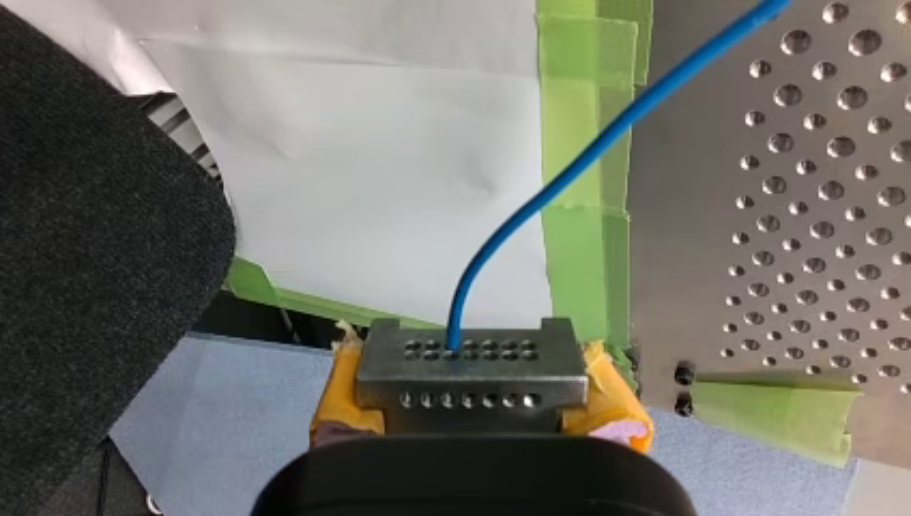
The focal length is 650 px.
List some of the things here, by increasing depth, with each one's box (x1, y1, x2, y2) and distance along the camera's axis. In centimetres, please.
1. perforated metal plate: [632, 0, 911, 467]; 26.7 cm
2. white paper sheet: [146, 41, 550, 327]; 37.6 cm
3. white paper sheet: [0, 0, 170, 95]; 40.5 cm
4. black fabric chair: [0, 6, 234, 516]; 41.4 cm

